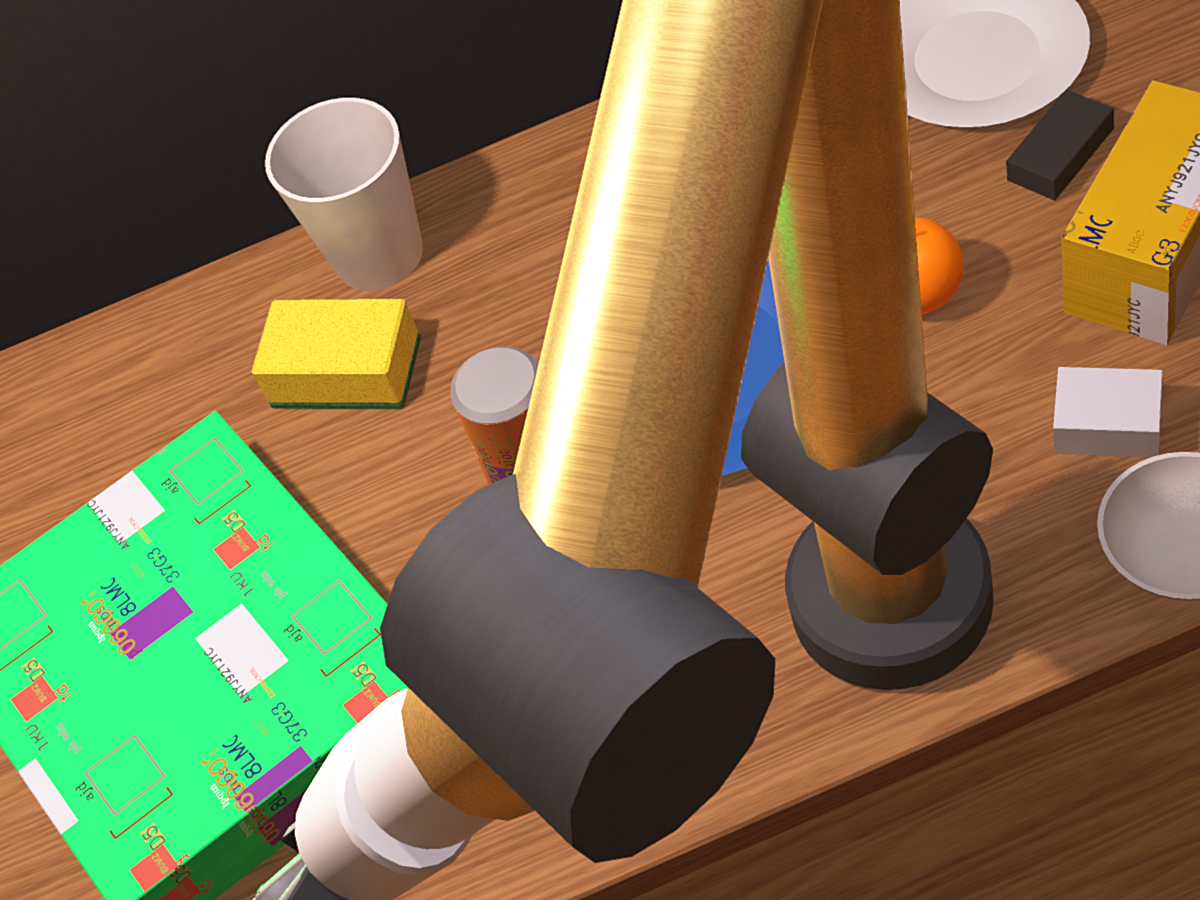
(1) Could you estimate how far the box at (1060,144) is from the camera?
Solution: The box at (1060,144) is at a depth of 1.34 metres.
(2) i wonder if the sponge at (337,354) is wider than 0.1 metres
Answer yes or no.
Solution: No.
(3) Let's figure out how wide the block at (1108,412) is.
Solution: The span of the block at (1108,412) from edge to edge is 0.06 metres.
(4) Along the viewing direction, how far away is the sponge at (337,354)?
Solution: Looking through the camera, the sponge at (337,354) is about 1.34 metres away.
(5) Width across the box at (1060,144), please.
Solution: A grasp on the box at (1060,144) requires a jaw opening of about 0.04 metres.
